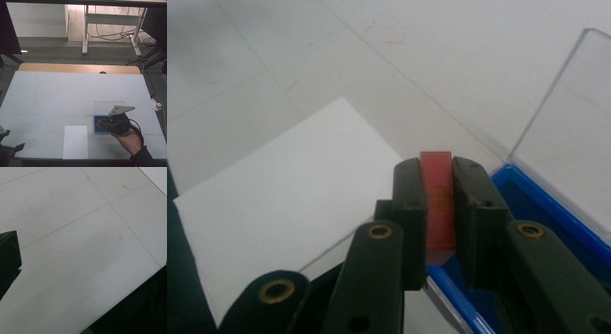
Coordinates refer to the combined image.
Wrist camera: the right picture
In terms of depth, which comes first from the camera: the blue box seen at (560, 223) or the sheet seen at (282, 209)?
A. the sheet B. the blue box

B.

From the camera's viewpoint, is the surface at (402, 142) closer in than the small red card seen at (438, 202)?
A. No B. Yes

A.

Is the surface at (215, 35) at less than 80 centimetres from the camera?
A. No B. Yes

B.

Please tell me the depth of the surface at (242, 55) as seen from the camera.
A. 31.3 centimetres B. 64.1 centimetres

A.

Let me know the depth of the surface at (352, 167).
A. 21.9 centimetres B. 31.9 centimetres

A.

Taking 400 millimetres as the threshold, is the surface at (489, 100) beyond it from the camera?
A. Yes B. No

B.

